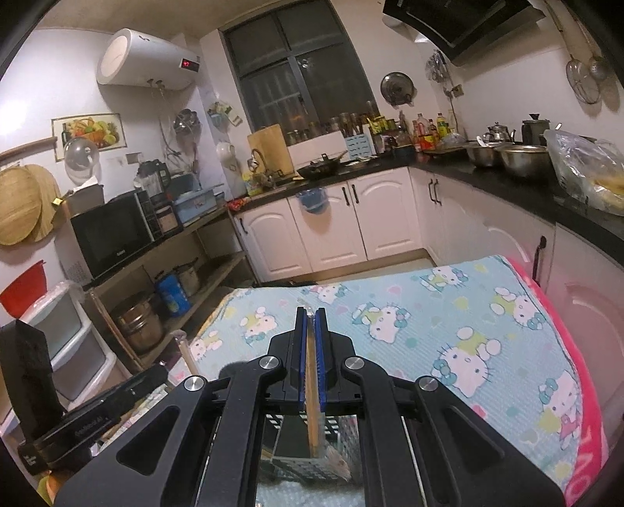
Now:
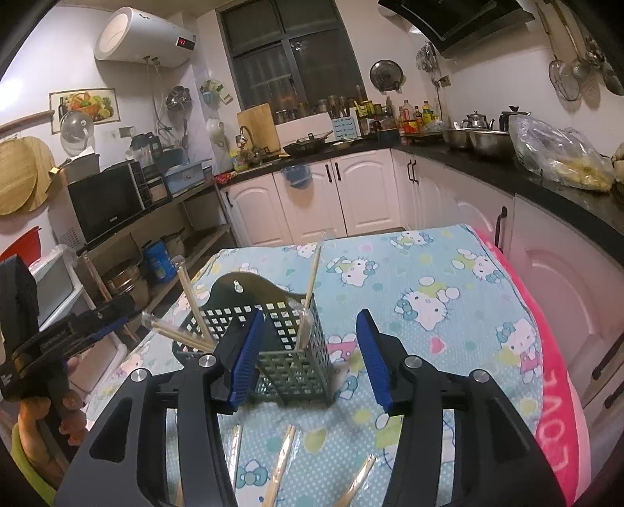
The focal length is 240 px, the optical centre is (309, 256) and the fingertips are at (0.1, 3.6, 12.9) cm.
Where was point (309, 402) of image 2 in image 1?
[336, 484]
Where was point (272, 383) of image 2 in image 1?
[292, 471]
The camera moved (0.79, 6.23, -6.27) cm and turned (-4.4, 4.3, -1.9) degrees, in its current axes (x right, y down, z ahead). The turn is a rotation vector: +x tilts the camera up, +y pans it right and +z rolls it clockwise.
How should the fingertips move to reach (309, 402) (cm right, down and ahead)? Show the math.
In image 1: (336, 484)
Lens distortion: too large to triangulate
Estimated depth ≈ 26.1 cm
Right of the camera ≈ -0.1 cm
Down from the camera ≈ 18.2 cm
From the fingertips = (right, down, depth) - fingertips = (-0.1, 18.2, 26.1) - (0.1, 3.6, 12.9) = (-0.2, 14.6, 13.2) cm
Is that point where the fingertips would close? no
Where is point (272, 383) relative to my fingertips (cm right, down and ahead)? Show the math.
In image 1: (292, 471)
Lens distortion: too large to triangulate
Estimated depth ≈ 24.7 cm
Right of the camera ≈ -4.4 cm
Down from the camera ≈ 14.6 cm
From the fingertips = (right, down, depth) - fingertips = (-4.4, 14.6, 24.7) - (0.1, 3.6, 12.9) = (-4.5, 11.0, 11.8) cm
Is that point where the fingertips would close? no
